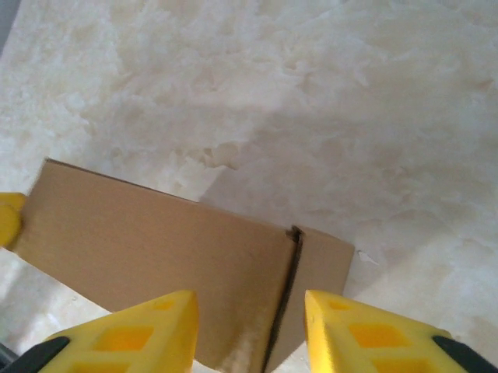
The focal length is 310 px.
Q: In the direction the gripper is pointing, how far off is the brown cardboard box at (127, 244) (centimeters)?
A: about 4.4 centimetres
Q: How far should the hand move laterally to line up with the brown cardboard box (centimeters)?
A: left by 5.5 centimetres
